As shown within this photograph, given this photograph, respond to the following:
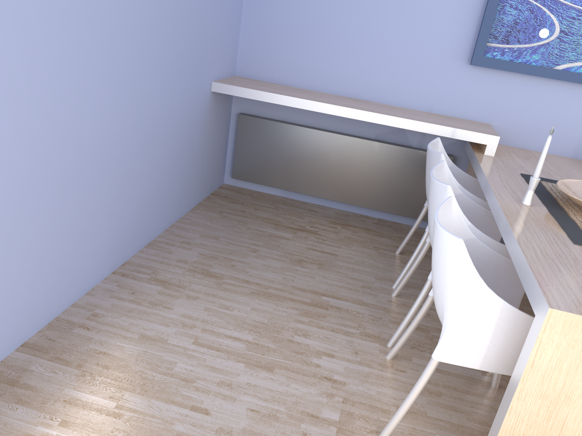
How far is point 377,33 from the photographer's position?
11.1 feet

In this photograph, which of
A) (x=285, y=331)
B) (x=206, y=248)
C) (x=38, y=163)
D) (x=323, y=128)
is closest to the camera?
(x=38, y=163)

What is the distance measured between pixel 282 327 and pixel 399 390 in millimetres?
589

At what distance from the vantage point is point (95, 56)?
6.56ft

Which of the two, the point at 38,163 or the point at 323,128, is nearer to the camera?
the point at 38,163

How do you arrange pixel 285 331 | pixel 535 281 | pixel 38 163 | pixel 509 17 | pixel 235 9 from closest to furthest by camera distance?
pixel 535 281
pixel 38 163
pixel 285 331
pixel 509 17
pixel 235 9

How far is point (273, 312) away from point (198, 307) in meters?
0.36

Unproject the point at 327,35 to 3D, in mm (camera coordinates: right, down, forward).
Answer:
(251, -1253, 3457)

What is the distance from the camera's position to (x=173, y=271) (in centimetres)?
263

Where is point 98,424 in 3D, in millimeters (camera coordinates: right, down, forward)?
(-634, 679, 1657)

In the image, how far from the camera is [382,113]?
123 inches

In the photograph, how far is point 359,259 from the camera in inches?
122

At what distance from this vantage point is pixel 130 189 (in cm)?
253

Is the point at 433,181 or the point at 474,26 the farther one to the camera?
the point at 474,26

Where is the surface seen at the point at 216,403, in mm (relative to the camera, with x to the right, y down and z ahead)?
(-268, 672, 1820)

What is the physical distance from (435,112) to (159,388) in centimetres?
258

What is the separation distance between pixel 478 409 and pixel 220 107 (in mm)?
2507

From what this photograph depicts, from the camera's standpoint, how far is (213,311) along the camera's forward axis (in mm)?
2350

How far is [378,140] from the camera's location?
359cm

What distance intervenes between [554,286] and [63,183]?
177 centimetres

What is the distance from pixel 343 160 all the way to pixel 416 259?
4.05 ft

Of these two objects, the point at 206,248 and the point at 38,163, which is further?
the point at 206,248

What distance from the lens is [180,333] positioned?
2.16 meters
